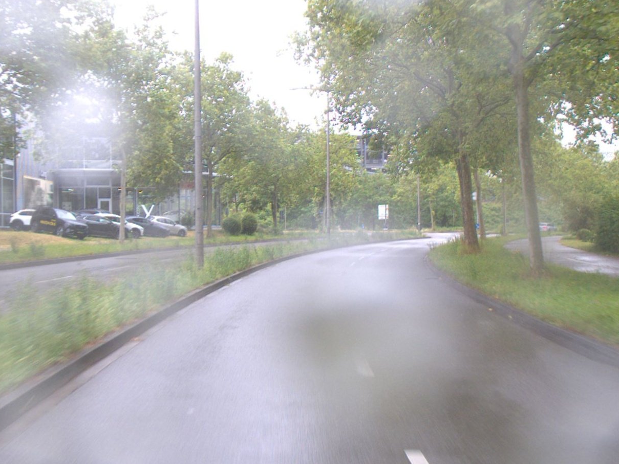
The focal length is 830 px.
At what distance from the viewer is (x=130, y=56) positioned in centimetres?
4324

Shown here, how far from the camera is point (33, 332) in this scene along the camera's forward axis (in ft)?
24.8

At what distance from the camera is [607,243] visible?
4107cm

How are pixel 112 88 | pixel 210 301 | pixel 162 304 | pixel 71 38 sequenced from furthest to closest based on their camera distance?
pixel 112 88
pixel 71 38
pixel 210 301
pixel 162 304

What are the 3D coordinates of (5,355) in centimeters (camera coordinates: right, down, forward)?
(-258, 100, 692)

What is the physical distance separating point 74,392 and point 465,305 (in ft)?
35.3

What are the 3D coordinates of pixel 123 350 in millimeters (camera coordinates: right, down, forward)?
(-2295, 1399, 10133)

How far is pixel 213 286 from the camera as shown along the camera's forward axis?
1881 centimetres

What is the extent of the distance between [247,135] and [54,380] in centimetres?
4833

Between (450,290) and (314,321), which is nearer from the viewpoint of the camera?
(314,321)

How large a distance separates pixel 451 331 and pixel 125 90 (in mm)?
32310

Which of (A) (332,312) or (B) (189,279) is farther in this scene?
(B) (189,279)

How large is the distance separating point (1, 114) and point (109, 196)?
44.3 m

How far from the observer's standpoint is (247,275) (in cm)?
2418

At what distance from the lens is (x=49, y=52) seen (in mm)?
26643

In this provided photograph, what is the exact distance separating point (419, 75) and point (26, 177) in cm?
3897

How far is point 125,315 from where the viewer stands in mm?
11139

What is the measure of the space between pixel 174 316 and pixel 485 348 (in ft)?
17.8

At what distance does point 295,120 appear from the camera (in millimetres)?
74570

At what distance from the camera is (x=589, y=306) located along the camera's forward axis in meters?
12.9

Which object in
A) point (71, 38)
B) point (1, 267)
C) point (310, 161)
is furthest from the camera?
point (310, 161)

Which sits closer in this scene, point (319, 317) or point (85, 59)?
point (319, 317)

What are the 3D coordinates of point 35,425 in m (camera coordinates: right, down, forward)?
(-2.11, 1.42, 6.27)
